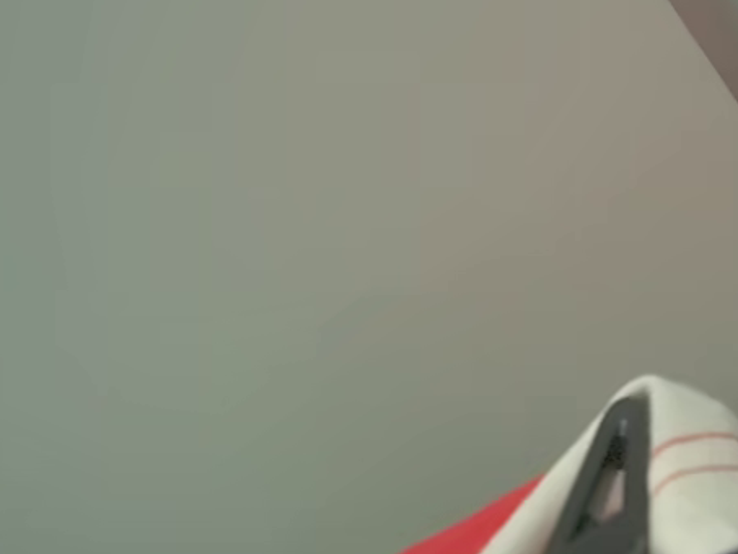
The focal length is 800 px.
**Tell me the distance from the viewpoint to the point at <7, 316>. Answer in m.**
0.64 meters

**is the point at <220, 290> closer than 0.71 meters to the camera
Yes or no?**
yes

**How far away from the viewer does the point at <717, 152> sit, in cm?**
36 centimeters

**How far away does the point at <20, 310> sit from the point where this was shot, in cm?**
63 centimeters

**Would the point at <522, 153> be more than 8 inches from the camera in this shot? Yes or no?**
yes

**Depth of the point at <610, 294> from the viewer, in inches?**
17 inches

